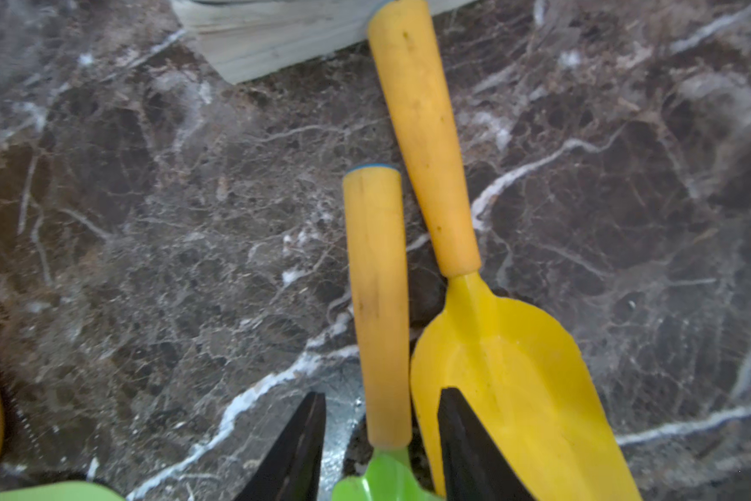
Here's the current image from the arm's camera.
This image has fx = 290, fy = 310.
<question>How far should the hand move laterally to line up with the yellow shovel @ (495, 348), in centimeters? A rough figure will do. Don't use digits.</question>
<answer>five centimetres right</answer>
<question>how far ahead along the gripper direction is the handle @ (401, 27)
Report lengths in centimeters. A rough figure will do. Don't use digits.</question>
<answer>seven centimetres</answer>
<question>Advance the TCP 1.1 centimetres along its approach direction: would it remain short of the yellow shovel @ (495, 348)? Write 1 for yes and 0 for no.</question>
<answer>1</answer>
